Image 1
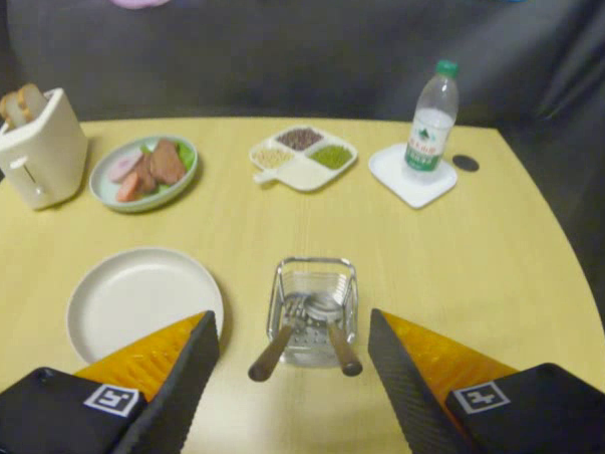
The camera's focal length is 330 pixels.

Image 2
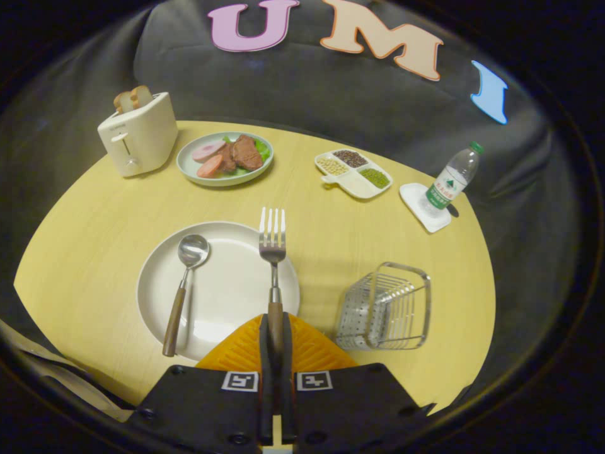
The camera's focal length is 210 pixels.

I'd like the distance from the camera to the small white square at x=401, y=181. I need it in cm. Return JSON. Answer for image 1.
{"result_cm": 51.7}
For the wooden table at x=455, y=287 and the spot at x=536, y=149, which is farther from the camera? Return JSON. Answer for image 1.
{"result": "spot at x=536, y=149"}
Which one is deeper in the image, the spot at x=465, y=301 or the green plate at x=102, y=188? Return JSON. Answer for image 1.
{"result": "green plate at x=102, y=188"}
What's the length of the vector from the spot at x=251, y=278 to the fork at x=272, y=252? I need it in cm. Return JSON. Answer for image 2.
{"result_cm": 12.4}
